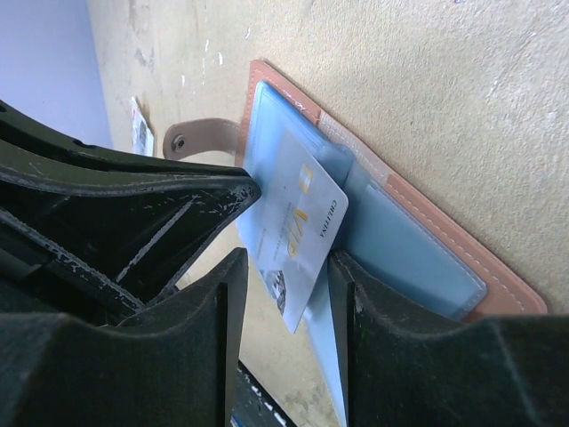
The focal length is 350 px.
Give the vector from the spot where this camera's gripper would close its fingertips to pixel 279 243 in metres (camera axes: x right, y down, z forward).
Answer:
(-0.004, -0.004, 0.020)

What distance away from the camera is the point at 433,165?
0.355ft

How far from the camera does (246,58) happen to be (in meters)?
0.186

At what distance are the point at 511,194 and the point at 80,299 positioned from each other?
6.25 inches

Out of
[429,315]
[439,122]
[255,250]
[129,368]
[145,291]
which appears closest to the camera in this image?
[129,368]

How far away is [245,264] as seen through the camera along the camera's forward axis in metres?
0.134

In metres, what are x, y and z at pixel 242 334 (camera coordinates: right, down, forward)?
(-0.038, 0.091, 0.274)

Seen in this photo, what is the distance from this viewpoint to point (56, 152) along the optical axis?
0.138 metres

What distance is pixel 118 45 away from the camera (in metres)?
0.425

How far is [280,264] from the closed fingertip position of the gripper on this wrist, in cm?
2.4

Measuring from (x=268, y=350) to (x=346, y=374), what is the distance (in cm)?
14.7

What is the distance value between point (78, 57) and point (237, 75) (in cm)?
54.2

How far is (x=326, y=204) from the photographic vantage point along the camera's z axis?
0.130m

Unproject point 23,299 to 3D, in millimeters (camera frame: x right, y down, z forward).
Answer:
(-94, 29, 122)

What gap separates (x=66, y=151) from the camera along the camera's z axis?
140 mm

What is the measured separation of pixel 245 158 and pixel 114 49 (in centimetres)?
37.8

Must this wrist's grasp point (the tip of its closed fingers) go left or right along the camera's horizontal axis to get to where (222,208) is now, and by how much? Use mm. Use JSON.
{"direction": "left", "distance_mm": 32}

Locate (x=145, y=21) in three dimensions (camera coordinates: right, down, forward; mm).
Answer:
(-134, -181, 318)

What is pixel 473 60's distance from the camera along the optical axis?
92 mm

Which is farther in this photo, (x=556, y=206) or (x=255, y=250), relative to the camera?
(x=255, y=250)

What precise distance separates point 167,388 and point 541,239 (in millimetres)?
92

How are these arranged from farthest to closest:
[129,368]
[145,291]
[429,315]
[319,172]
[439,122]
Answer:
[145,291] > [319,172] > [439,122] > [429,315] > [129,368]

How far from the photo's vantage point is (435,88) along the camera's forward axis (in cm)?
10.3

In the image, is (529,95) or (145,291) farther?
(145,291)

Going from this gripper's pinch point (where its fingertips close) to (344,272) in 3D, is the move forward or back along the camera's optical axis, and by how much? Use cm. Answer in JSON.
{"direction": "back", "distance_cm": 3.6}

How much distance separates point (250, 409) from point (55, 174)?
0.796ft

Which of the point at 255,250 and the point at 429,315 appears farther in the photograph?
the point at 255,250
